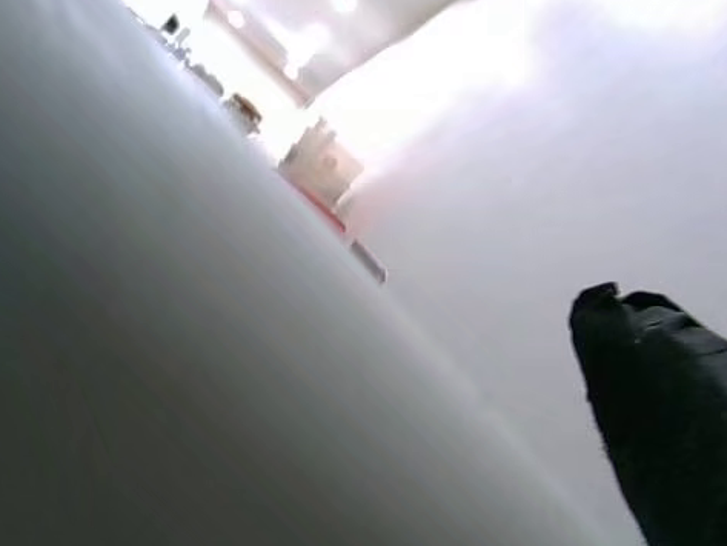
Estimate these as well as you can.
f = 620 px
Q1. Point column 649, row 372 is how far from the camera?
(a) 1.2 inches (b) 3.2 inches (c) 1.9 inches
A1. (b) 3.2 inches

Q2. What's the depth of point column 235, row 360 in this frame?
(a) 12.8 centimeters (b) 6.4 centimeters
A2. (b) 6.4 centimeters

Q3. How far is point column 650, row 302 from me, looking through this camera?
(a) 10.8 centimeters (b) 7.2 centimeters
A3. (a) 10.8 centimeters

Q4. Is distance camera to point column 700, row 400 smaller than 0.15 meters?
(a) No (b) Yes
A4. (b) Yes

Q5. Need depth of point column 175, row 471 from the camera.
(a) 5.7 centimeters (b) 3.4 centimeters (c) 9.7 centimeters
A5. (a) 5.7 centimeters

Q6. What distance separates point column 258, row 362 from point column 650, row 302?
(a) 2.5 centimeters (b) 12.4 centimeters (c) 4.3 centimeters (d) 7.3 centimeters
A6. (d) 7.3 centimeters

